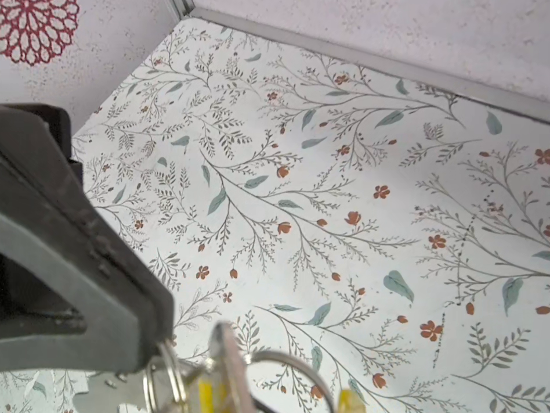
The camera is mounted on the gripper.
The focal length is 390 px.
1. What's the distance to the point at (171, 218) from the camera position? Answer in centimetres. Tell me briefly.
From the viewpoint of this photo, the point at (171, 218) is 49.5 cm away.
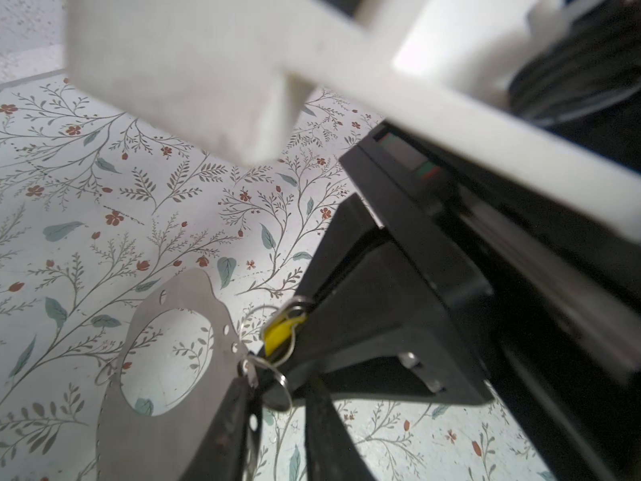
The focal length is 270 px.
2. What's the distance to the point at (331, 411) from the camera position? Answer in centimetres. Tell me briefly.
From the viewpoint of this photo, the point at (331, 411) is 7.6 cm away.
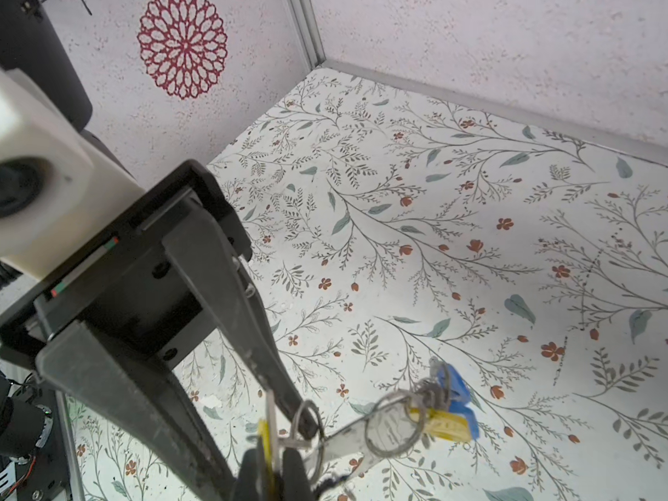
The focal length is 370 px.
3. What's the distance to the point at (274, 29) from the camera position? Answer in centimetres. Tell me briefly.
From the viewpoint of this photo, the point at (274, 29) is 75.2 cm away.
